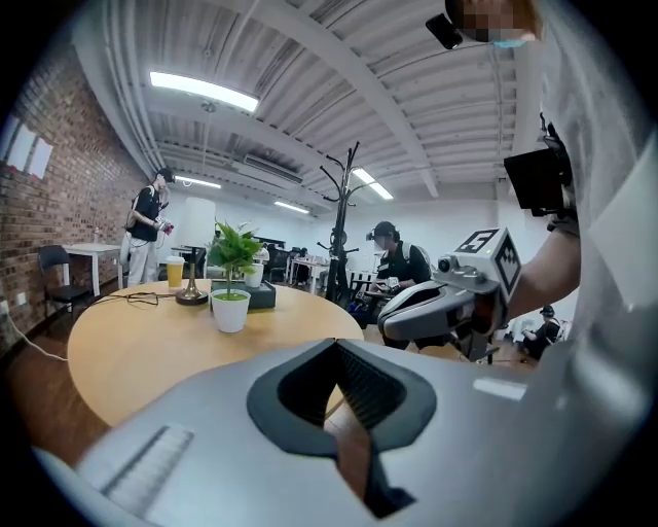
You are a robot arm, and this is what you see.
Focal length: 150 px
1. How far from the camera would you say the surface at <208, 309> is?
1.5 feet
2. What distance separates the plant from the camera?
1.1 feet
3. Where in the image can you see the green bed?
no green bed in view
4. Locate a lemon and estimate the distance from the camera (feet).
no lemon visible
